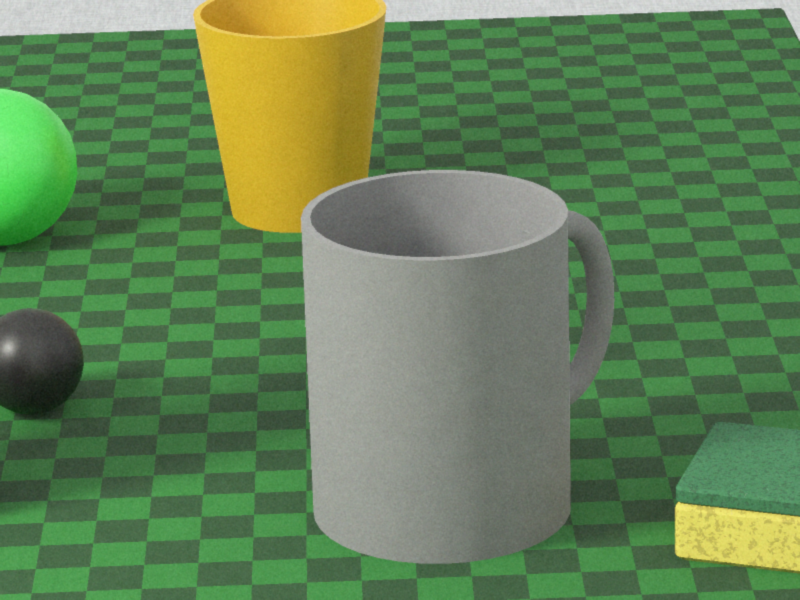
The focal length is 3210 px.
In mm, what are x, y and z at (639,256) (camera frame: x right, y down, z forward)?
(100, -18, 1343)

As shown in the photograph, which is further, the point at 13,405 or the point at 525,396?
the point at 13,405

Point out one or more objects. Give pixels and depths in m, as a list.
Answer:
- mug [446, 361]: 1.049 m
- cup [290, 99]: 1.351 m

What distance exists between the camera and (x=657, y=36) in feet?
5.379

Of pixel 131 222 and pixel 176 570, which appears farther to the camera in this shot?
pixel 131 222

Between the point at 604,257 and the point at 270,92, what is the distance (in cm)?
26.4

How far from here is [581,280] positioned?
1319 mm

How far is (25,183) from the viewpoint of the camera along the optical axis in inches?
52.81

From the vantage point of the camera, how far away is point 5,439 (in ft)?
3.881

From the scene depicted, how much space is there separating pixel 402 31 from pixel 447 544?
628 millimetres

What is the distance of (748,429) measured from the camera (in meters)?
1.105

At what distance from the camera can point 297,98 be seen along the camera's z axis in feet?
4.432

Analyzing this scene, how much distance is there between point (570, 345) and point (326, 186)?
0.170 metres

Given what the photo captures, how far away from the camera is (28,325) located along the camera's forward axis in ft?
3.891

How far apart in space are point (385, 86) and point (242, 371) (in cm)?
36.5

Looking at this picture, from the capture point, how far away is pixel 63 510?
1.124 metres

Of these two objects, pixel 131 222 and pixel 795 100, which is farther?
pixel 795 100

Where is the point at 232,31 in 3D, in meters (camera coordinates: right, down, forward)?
(-0.073, -0.118, 1.405)
